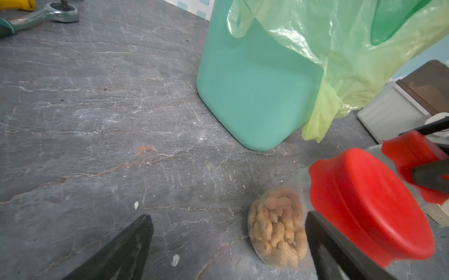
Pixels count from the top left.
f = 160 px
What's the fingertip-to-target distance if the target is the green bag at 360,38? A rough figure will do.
roughly 15cm
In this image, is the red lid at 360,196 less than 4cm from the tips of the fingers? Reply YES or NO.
NO
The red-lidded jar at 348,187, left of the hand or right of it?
right
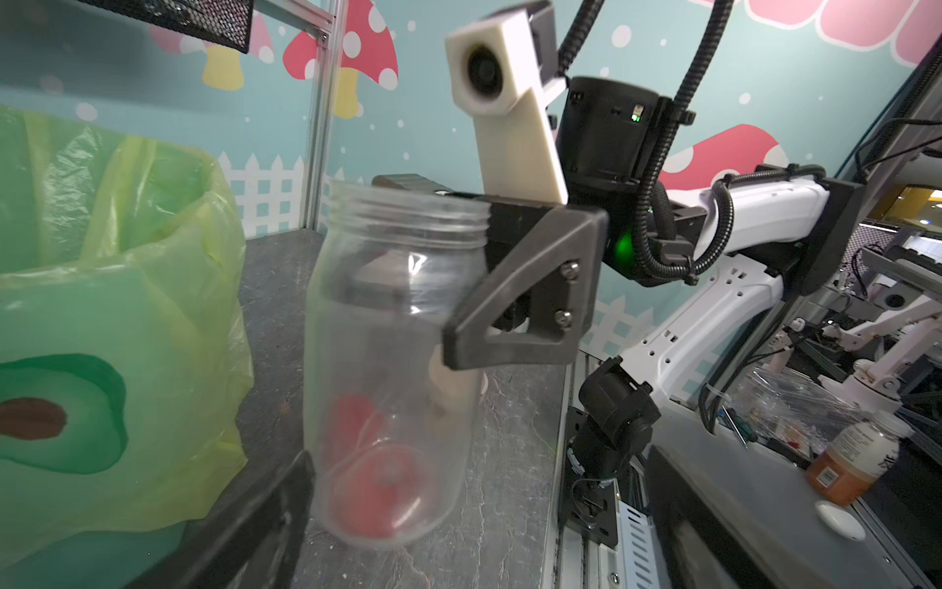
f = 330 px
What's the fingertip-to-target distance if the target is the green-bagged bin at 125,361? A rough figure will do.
roughly 14cm
